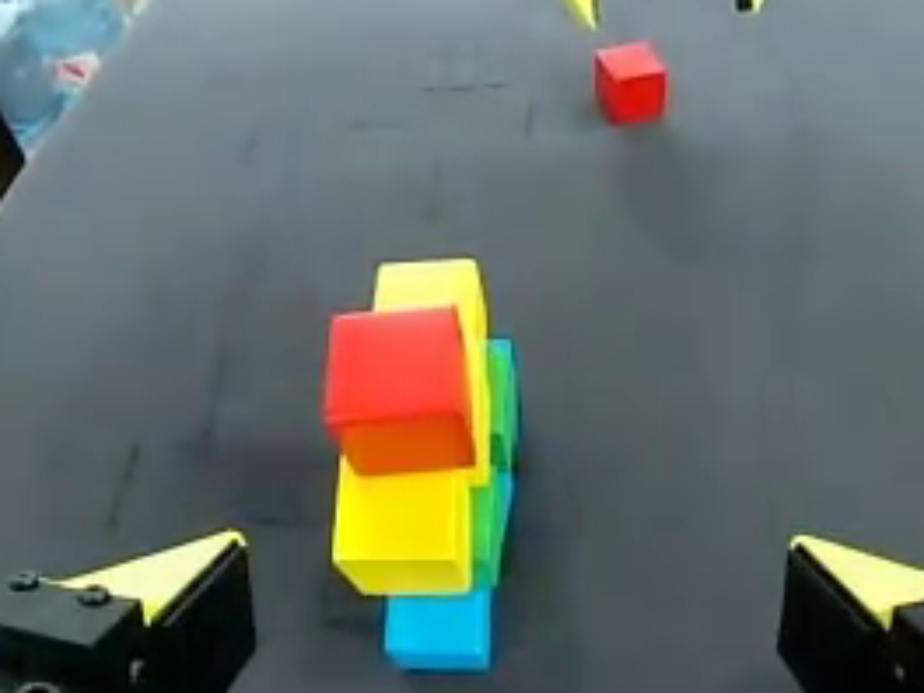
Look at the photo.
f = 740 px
Is the red cube at (x=397, y=400)'s width under 2 cm?
A. No
B. Yes
A.
what depth is the yellow cube at (x=397, y=526) at
A. 16.7 cm
B. 10.1 cm
C. 6.1 cm
A.
Which has more distance from the camera: the red cube at (x=397, y=400) or the blue cube at (x=435, y=631)?
A. the blue cube
B. the red cube
A.
